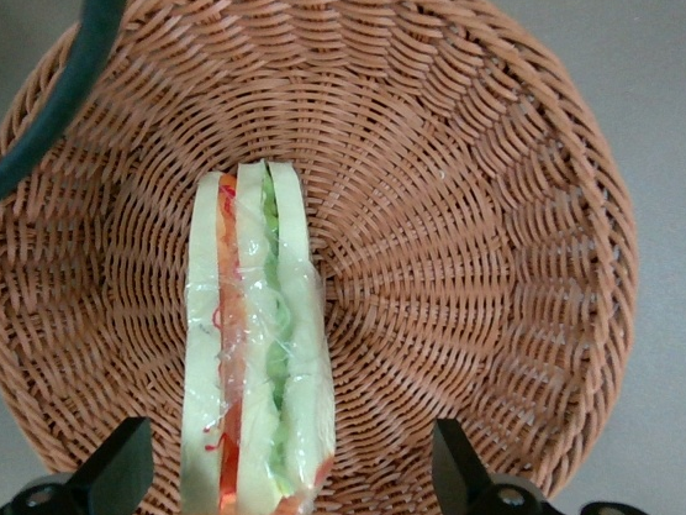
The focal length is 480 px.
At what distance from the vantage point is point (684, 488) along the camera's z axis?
0.26 meters

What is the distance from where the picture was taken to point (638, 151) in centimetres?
24.1

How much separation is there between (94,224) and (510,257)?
0.701 ft

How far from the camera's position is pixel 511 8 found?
236mm

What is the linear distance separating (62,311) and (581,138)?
0.26 m

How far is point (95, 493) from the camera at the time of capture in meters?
0.11

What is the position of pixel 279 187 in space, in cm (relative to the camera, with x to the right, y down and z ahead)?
(-2.8, -3.1, 21.1)

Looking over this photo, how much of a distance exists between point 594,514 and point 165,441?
226mm

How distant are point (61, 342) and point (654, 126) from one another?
0.32m

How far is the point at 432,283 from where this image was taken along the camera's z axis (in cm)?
24.0

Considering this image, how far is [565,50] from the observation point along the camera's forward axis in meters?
0.24

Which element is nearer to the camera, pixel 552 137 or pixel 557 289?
pixel 552 137

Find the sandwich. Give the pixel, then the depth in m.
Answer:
[257,352], 0.164 m

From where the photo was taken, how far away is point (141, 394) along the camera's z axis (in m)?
0.26

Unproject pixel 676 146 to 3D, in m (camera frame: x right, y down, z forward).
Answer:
(0.164, -0.055, 0.240)

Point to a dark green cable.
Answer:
(43, 119)

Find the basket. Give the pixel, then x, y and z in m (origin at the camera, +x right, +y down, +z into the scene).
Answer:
(464, 217), at (0.059, -0.019, 0.236)

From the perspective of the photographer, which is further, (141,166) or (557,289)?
(141,166)

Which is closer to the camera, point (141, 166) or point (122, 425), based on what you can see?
point (122, 425)

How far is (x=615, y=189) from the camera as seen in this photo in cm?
19.0
